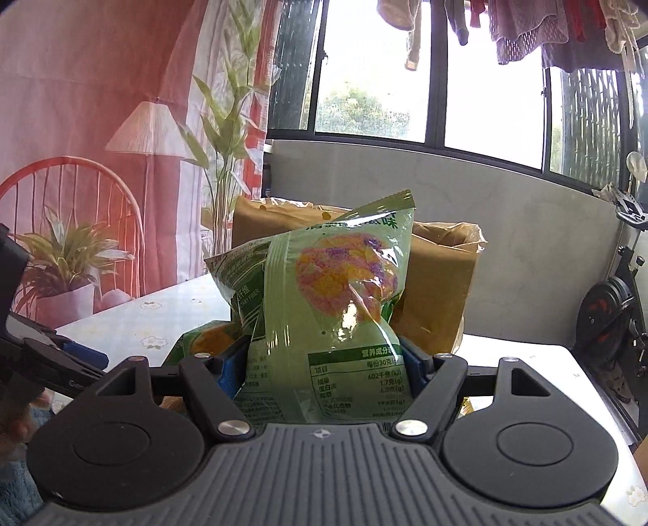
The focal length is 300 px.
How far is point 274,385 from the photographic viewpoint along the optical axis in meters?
0.11

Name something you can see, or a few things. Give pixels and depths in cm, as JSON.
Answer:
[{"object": "open cardboard box", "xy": [438, 283], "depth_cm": 26.3}, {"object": "pale green snack bag", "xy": [324, 307], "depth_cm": 11.6}]

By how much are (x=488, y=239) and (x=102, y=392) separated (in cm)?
171.7

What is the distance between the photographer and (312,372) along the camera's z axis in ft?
0.35

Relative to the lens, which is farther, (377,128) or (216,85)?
(377,128)

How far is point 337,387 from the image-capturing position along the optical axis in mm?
107

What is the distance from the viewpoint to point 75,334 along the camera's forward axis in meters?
0.38

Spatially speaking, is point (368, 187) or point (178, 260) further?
point (368, 187)

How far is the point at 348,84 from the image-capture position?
1.56 metres

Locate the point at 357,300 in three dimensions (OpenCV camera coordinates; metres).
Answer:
(0.014, 0.012, 0.117)

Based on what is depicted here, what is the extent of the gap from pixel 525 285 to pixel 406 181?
0.92 meters

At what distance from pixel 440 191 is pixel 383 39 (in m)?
1.01

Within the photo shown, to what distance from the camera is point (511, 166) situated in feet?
4.69

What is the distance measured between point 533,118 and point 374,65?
1.02 metres

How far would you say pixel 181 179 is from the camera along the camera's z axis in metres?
0.66

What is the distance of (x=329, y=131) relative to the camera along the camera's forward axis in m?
1.66

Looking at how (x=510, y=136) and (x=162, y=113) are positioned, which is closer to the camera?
(x=162, y=113)

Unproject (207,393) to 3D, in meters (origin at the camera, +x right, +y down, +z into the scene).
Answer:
(-0.030, 0.032, 0.069)
